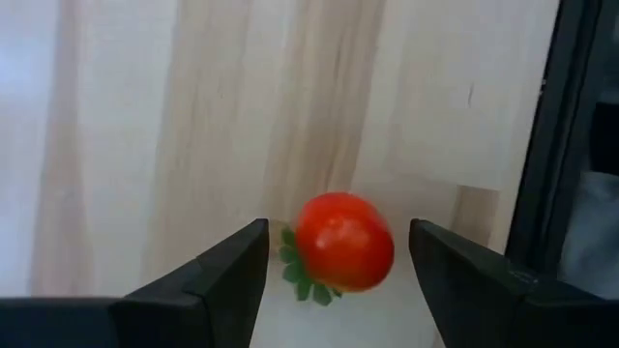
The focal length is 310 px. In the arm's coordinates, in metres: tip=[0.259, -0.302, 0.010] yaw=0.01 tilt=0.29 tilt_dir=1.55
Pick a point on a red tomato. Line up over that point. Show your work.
Red tomato: at (344, 241)
Going straight down, the gripper lands at: (341, 231)
Gap right in the picture ≈ -0.001 m
Gap up in the picture ≈ 0.001 m
Picture right, in the arm's axes = (cos(yaw), sin(yaw)) = (cos(0.01), sin(0.01)) = (1.000, 0.010)
Picture up, in the arm's axes = (-sin(yaw), cos(yaw)) = (-0.010, 1.000)
Move = gap right × picture right + gap up × picture up = -0.001 × (1.000, 0.010) + 0.001 × (-0.010, 1.000) = (-0.001, 0.001) m
New position = tip + move = (0.259, -0.302) + (-0.001, 0.001) = (0.258, -0.301) m
Length of the move = √((-0.001)² + 0.001²) = 0.001 m
Lined up already (within 0.02 m)? 0.001 < 0.02, so yes
